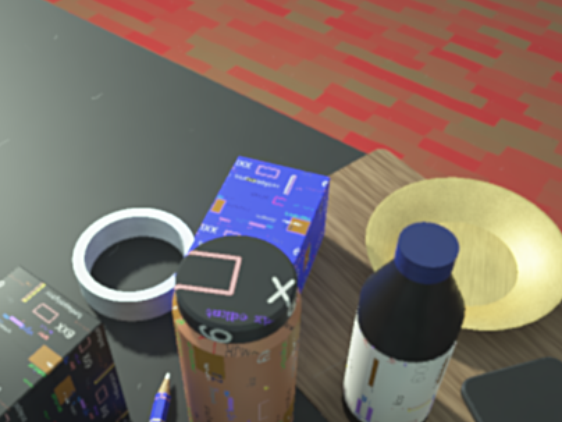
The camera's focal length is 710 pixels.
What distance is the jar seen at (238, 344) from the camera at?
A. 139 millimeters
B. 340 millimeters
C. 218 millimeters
B
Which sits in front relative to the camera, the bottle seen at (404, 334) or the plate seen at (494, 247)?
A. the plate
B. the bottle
B
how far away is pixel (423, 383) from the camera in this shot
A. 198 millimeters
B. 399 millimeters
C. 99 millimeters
B
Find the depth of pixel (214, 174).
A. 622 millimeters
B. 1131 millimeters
A
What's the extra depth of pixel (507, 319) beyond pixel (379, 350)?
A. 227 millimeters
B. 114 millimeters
B
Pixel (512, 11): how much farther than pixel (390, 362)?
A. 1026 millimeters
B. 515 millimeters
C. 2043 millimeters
C
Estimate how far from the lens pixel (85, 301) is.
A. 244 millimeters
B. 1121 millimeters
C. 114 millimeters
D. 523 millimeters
D
